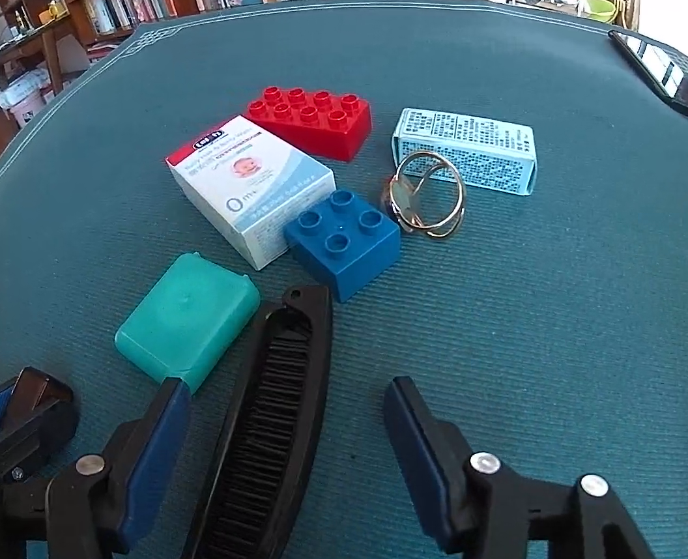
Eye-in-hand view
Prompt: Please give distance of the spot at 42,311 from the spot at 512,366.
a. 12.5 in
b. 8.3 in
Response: b

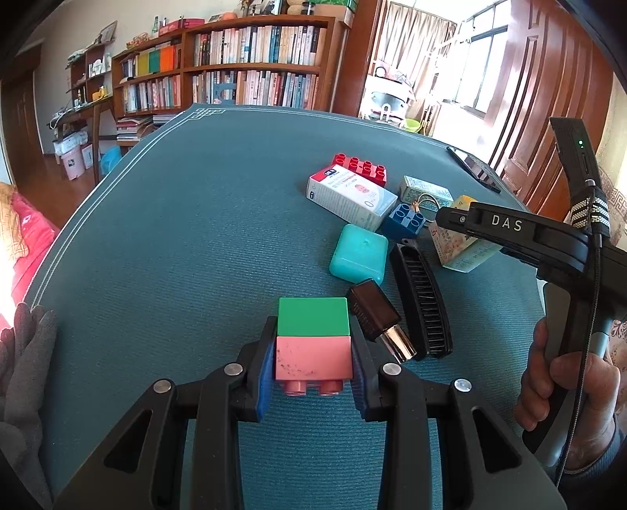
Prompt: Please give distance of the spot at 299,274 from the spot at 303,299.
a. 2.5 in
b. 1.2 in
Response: a

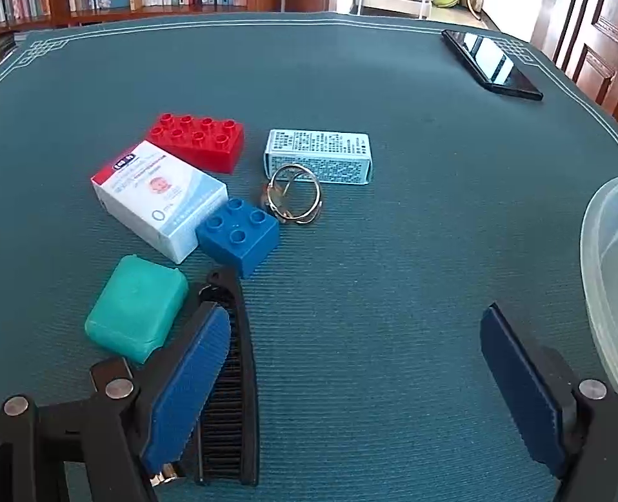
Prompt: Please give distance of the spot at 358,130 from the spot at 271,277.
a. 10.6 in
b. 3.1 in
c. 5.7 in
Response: c

